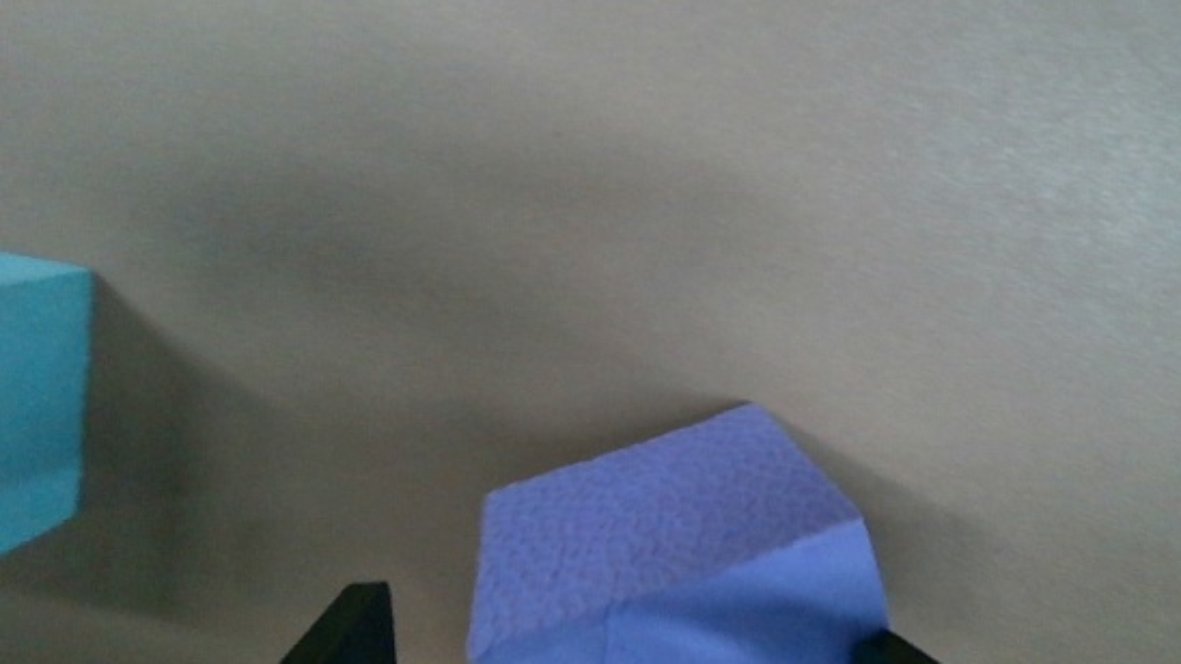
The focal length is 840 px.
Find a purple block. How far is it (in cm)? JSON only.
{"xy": [677, 593], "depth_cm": 12.3}
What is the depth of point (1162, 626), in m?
0.178
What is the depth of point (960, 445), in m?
0.174
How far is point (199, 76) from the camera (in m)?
0.173
